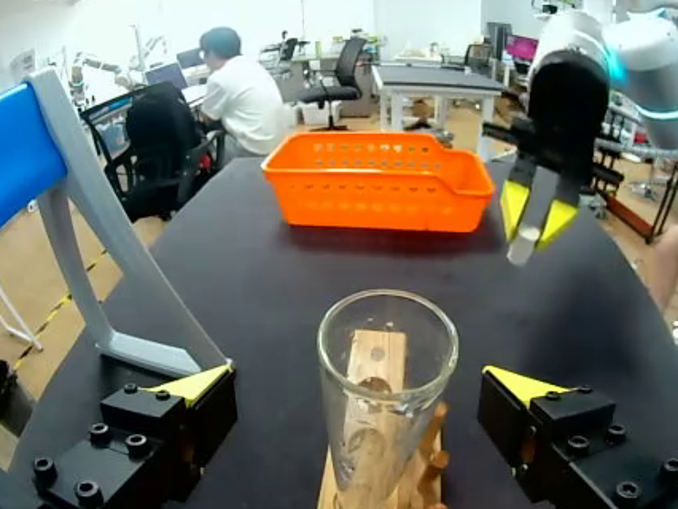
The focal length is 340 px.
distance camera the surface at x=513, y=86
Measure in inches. 147.9 inches
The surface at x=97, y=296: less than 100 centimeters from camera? No
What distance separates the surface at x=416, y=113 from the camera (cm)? 349.9 centimeters
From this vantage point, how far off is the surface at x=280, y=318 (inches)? 13.0 inches
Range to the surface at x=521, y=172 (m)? 0.245 meters
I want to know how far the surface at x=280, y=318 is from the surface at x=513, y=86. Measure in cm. 481.0 centimeters
